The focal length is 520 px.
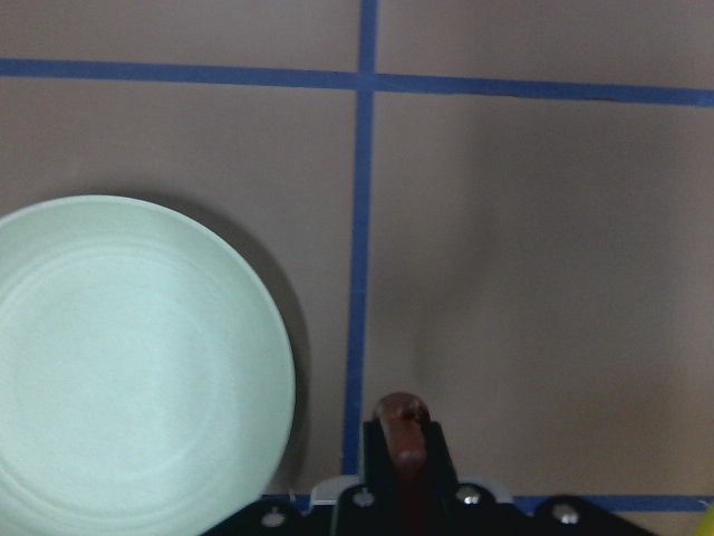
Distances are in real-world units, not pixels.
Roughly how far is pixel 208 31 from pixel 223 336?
16.8 centimetres

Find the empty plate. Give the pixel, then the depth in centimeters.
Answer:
(124,370), 28.4 centimeters

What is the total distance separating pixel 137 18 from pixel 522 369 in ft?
0.955

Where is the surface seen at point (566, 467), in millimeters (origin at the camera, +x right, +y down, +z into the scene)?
(119, 117, 300)

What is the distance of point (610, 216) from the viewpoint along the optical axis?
0.297 m

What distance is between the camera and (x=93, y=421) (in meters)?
0.283

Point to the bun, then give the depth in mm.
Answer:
(402, 427), 147 mm

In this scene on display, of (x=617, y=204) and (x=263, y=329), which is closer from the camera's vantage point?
(x=263, y=329)

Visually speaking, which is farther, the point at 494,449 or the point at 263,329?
the point at 494,449

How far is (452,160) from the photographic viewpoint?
29.2 centimetres

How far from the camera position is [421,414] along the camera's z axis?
15.3 cm

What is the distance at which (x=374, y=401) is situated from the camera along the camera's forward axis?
0.294m

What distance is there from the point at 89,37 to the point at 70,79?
25 mm

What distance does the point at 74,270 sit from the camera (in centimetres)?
28.0

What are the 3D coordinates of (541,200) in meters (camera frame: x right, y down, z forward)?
(0.103, -0.038, 0.295)

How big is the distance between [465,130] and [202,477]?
24.3 cm

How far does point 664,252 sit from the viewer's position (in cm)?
29.9

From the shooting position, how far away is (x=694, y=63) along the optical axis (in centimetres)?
29.6
